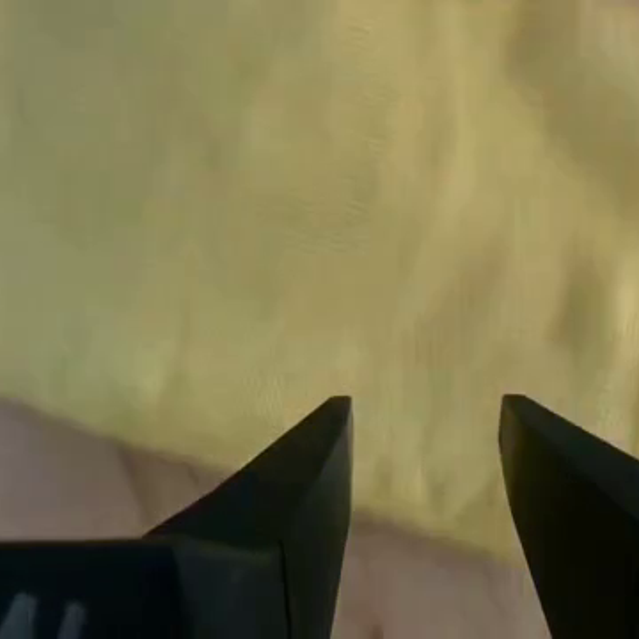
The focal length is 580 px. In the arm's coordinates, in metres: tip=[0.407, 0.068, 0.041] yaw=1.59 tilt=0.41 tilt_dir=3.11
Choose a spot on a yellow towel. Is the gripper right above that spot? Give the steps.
Yellow towel: at (185, 213)
Spot straight below the gripper: (410, 403)
Error right in the picture ≈ -0.054 m
Error up in the picture ≈ 0.046 m
Picture right, in the arm's axes = (cos(yaw), sin(yaw)) = (cos(1.59), sin(1.59)) = (-0.019, 1.000)
Picture up, in the arm's axes = (-sin(yaw), cos(yaw)) = (-1.000, -0.019)
Move = error right × picture right + error up × picture up = -0.054 × (-0.019, 1.000) + 0.046 × (-1.000, -0.019) = (-0.045, -0.055) m
Target = tip + move = (0.407, 0.068) + (-0.045, -0.055) = (0.362, 0.013) m
Distance to move = √((-0.045)² + (-0.055)²) = 0.071 m
Lined up (within 0.02 m)? 0.071 ≥ 0.02, so no
